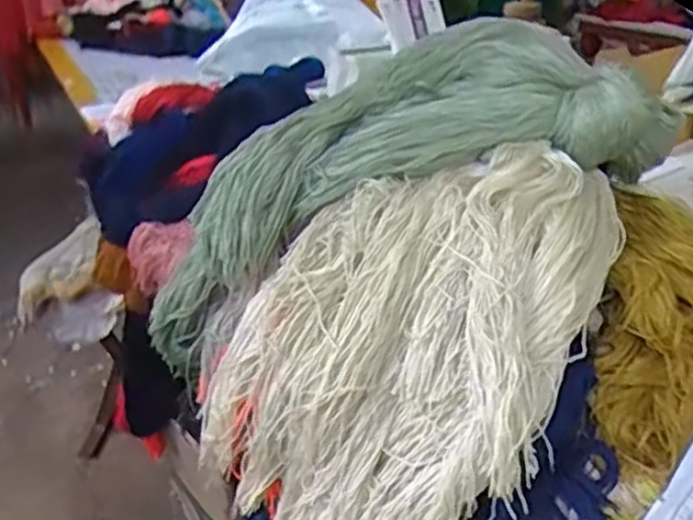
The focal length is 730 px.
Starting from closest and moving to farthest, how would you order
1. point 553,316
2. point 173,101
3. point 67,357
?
1. point 553,316
2. point 173,101
3. point 67,357

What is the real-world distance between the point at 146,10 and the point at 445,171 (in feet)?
5.96

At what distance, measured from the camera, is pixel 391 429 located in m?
0.45

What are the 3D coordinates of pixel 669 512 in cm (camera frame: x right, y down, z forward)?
(18.7, 14.6, 42.4)

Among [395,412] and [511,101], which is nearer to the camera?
[395,412]

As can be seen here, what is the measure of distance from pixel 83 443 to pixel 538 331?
1.30 metres

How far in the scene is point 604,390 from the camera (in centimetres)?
44.1

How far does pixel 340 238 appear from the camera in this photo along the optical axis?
0.49 meters

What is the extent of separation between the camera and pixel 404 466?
17.45 inches

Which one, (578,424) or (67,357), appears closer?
(578,424)

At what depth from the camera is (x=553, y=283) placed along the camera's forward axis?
1.424 ft

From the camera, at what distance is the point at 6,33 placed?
2.16m

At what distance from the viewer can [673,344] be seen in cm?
43.4

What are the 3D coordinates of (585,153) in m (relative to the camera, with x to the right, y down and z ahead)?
(0.162, -0.072, 0.496)

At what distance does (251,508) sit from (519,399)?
7.88 inches

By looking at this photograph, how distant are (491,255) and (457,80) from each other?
6.00 inches

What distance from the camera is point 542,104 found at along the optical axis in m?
0.49

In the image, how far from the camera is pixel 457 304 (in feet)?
1.45

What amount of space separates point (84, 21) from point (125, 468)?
124.3cm

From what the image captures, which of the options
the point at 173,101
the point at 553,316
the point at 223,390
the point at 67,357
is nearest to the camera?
the point at 553,316

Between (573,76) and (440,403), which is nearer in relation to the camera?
(440,403)

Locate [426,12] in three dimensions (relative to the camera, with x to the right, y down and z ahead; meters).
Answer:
(0.123, -0.381, 1.119)

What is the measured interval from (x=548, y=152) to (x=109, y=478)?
129.0 centimetres
